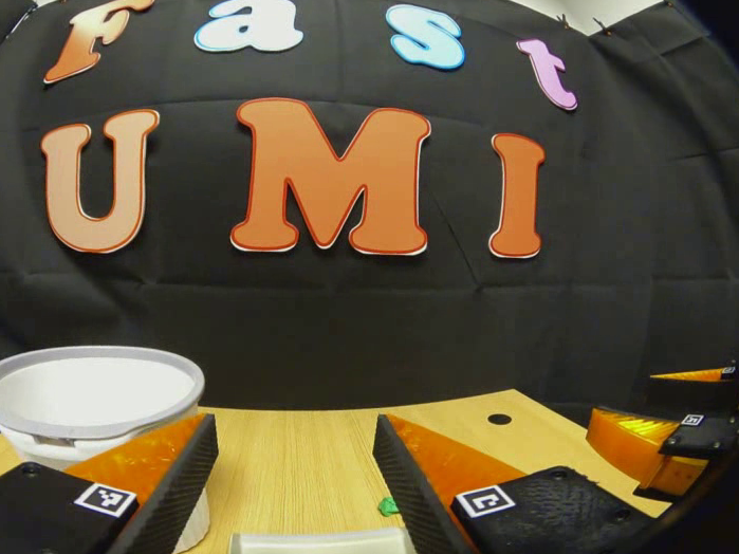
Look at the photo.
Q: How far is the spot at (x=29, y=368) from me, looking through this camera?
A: It's roughly 22.8 cm from the lens.
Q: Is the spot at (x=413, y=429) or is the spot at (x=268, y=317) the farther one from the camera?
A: The spot at (x=268, y=317).
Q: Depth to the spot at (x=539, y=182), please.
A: It's roughly 71.4 cm from the lens.
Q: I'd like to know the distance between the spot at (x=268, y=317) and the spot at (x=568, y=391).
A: I'd say 89.1 cm.
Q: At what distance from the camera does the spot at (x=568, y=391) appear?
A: Depth: 83.9 cm.
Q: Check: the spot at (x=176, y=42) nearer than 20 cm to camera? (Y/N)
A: N
